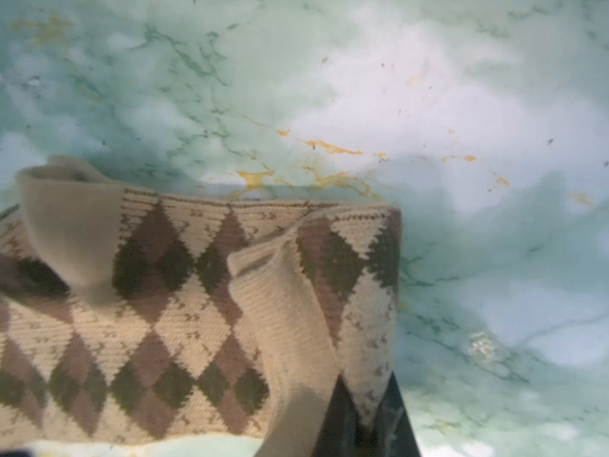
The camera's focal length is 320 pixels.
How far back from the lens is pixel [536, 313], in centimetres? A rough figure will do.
10 centimetres
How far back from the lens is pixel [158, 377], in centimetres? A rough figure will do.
13 centimetres
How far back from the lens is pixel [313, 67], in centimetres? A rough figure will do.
10 centimetres
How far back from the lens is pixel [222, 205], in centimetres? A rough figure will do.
12 centimetres
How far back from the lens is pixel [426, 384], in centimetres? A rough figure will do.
11 centimetres
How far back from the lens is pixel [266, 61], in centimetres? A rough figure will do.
11 centimetres
